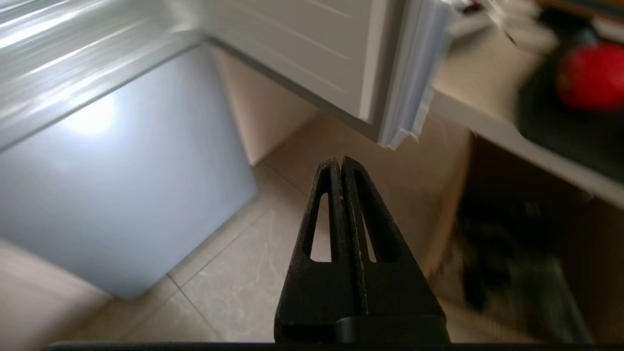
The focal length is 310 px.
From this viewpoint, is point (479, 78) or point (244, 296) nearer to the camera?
point (479, 78)

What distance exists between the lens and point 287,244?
1.236 meters

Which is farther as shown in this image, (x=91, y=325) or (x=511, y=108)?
(x=91, y=325)

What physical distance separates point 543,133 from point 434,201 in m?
0.997

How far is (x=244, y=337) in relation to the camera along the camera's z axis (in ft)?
3.435

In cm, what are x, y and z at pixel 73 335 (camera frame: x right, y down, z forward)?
(-81.3, 54.1, 106.0)

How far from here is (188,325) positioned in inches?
42.85

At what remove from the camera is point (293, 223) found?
4.253ft

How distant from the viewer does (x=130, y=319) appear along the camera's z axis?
109.9cm

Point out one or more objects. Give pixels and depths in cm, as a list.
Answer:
- blurred red round fruit (592, 75): 39.3 cm

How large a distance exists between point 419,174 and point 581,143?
41.90 inches

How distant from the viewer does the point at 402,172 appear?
144.5cm

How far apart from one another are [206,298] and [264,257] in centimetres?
25.1

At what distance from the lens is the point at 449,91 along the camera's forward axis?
0.468 m

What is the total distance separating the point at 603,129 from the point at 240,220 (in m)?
1.163

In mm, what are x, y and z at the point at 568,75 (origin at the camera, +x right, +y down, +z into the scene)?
(349, -137, 426)

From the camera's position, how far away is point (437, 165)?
1.469 meters

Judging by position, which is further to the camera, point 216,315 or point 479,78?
point 216,315
